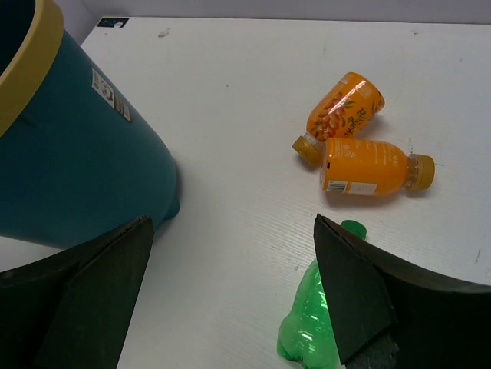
With respect to the image's vertical axis, is the orange bottle at (358, 167) displaced down or up from the green bottle at (305, 337)?
Up
Camera stays still; the orange bottle at (358, 167) moves. Right or left to be horizontally centred?
Left
Should the robot shift its gripper right or left to close the space between the gripper and the green bottle at (305, 337)?
Right
